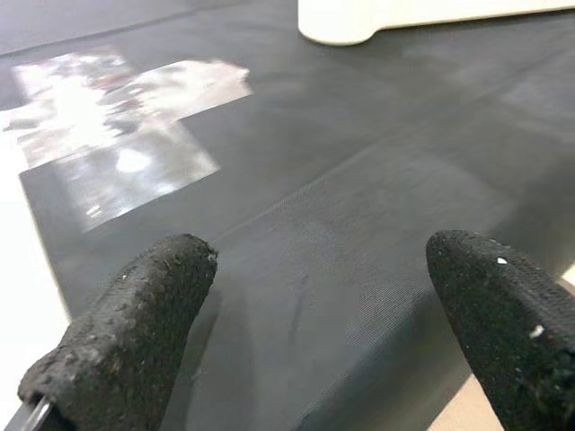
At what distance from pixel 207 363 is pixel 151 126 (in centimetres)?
13.4

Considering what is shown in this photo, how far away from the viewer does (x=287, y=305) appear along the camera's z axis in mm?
126

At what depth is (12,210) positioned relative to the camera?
0.490 feet

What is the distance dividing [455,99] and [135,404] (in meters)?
0.232

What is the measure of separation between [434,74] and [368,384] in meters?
0.211

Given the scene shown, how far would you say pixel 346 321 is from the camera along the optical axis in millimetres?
123

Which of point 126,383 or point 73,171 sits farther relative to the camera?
point 73,171

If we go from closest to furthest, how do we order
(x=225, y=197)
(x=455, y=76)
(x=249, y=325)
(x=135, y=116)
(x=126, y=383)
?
(x=126, y=383) → (x=249, y=325) → (x=225, y=197) → (x=135, y=116) → (x=455, y=76)

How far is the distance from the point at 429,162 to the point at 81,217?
0.161m

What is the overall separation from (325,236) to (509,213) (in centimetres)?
8.6

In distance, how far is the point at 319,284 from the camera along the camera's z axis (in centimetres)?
13.3

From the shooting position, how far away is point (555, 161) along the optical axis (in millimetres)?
187

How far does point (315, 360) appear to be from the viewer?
114 millimetres

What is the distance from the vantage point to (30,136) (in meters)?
0.184

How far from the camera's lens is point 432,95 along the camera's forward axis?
8.86 inches

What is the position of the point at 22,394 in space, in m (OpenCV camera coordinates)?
(-0.037, 0.025, 0.051)

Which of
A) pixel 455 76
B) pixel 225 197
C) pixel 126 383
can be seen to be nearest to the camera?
pixel 126 383

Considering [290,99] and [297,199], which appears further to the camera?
[290,99]

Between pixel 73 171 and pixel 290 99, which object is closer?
pixel 73 171

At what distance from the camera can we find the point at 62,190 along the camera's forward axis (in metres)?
0.158

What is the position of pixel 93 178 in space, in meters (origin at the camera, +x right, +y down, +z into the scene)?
(-0.090, -0.018, 0.165)

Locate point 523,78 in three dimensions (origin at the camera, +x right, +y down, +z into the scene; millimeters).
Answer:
(160, -96, 245)

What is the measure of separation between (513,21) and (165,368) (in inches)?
15.11
